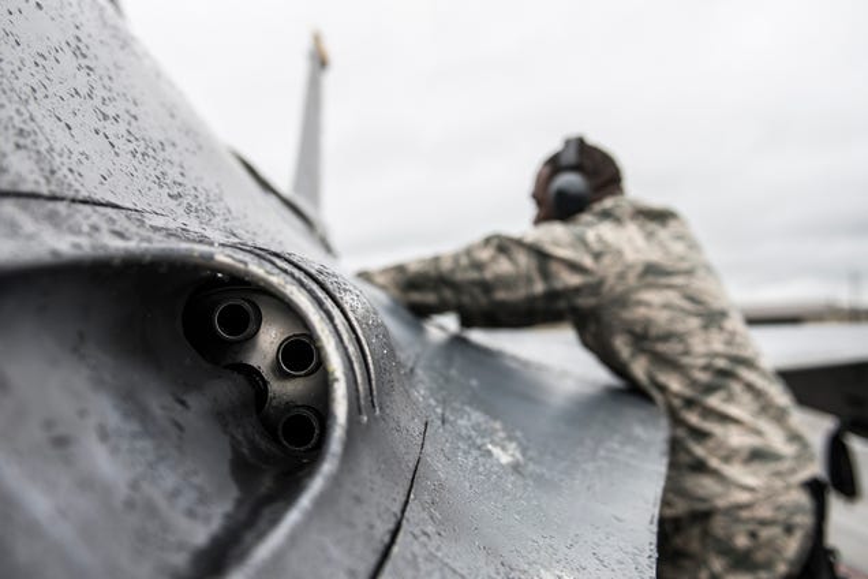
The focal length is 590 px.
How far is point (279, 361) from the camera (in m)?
0.580
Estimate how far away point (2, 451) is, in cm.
42.1
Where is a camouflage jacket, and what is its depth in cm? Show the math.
Pixel: (635, 336)
Endpoints: (487, 238), (815, 471)
Size in pixels = √((815 − 487)² + (471 − 238)²) = 402 px
Physical size ≈ 97.0 cm
Distance from the camera = focal length × physical size ÷ size in pixels = 590 × 97.0 ÷ 402 = 142.4 cm
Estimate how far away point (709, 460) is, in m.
1.407
